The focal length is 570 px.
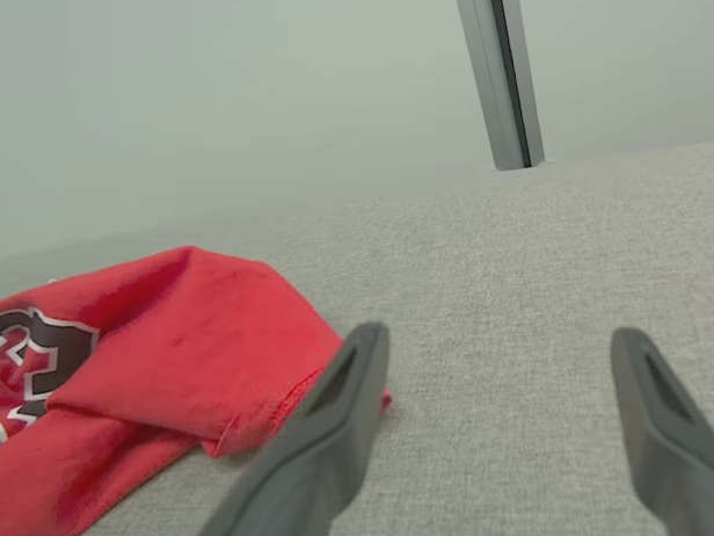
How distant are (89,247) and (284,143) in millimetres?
314

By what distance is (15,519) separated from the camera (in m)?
0.226

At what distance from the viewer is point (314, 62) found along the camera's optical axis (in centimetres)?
71.8

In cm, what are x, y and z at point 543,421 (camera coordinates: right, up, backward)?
(6.4, -5.4, -18.9)

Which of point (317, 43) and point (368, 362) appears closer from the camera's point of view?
point (368, 362)

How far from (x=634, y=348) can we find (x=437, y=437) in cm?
12.4

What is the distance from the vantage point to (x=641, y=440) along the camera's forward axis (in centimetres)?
7.6

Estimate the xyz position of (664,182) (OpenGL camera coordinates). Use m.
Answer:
(0.181, 0.053, -0.312)

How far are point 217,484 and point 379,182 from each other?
58.5cm

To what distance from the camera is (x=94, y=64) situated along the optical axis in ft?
2.711

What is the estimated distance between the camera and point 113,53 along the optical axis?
2.653ft

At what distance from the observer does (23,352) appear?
265mm

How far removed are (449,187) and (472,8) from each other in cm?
30.9

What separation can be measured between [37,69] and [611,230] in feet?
2.689

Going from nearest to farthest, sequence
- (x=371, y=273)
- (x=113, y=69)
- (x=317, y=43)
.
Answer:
(x=371, y=273), (x=317, y=43), (x=113, y=69)

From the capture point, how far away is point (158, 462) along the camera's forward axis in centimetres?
24.1

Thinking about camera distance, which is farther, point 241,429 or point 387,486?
point 241,429

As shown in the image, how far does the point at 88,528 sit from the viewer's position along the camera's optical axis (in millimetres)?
232

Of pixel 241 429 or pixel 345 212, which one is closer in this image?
pixel 241 429

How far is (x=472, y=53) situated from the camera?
2.121ft

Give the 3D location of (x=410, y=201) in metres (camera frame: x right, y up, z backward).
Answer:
(0.038, 0.047, -0.409)

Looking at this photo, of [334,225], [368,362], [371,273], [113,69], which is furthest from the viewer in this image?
[113,69]

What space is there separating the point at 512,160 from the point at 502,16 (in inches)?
6.39
